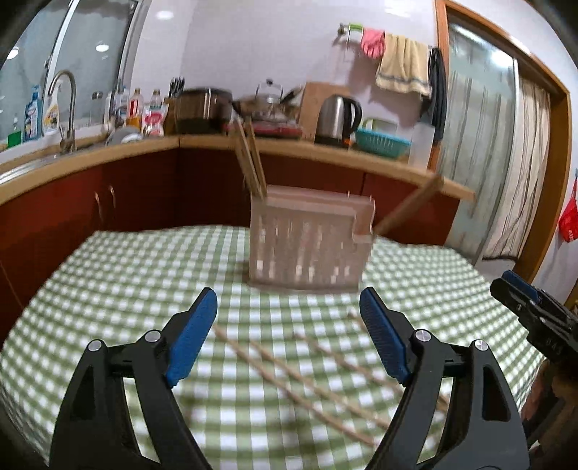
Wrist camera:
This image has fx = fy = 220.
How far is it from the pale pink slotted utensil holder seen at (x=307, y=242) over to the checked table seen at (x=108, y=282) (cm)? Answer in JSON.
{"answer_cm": 33.8}

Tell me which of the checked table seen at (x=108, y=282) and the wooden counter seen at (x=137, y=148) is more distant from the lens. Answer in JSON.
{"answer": "wooden counter"}

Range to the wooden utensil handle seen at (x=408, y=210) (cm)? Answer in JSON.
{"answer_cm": 27.1}

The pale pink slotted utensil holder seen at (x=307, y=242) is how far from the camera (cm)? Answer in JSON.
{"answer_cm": 29.8}

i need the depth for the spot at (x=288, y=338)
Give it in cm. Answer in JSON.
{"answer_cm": 26.1}

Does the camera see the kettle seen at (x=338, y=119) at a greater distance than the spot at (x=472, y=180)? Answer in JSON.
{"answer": false}

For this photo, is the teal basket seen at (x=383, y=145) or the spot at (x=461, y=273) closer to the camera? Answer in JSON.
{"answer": "spot at (x=461, y=273)"}

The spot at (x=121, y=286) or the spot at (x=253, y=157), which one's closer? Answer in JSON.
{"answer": "spot at (x=253, y=157)"}

